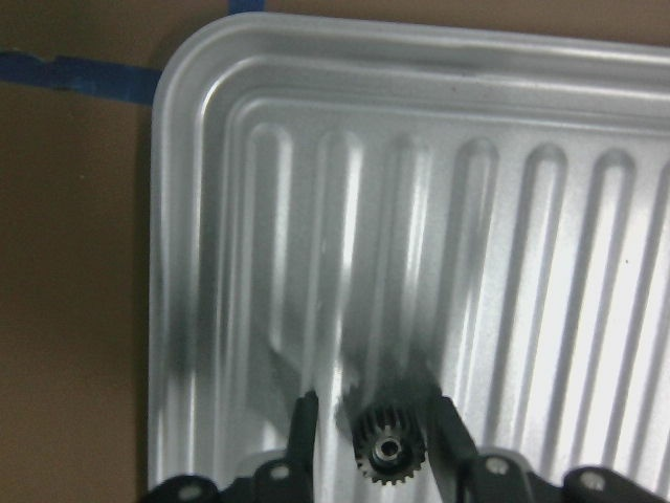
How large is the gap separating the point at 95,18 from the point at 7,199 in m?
0.059

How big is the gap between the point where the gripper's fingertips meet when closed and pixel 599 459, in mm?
76

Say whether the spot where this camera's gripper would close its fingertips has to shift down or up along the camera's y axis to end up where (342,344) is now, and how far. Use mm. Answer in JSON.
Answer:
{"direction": "up", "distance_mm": 29}

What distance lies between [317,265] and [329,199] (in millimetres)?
20

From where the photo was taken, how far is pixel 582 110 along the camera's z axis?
14.0 centimetres

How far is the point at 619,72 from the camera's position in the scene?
0.444 feet

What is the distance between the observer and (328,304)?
0.490 ft

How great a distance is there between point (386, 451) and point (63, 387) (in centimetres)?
10.4

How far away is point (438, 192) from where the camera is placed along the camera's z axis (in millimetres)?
144

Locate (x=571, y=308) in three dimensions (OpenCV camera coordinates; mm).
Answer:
(73, 18, 151)

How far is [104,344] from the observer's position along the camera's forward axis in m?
0.152

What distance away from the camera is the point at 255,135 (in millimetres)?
139

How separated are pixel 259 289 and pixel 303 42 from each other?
7.1 cm

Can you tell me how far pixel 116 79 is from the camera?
0.451ft

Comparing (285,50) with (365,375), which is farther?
(365,375)

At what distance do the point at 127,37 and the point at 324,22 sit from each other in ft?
0.183

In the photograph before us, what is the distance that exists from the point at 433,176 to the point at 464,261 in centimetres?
2.7

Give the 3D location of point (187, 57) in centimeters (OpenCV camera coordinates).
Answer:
(-3.9, -5.1, 12.7)

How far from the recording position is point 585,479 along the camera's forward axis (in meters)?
0.104

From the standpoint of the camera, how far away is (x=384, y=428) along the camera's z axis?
147 millimetres

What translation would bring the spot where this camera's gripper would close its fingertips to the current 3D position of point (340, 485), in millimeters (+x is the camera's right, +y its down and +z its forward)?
(-11, 20, 1)

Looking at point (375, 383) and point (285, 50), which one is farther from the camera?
point (375, 383)

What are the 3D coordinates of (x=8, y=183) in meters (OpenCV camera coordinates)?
(-0.096, -0.020, 0.142)

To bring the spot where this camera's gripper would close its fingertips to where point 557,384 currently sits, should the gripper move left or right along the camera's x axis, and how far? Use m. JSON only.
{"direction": "right", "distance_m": 0.059}
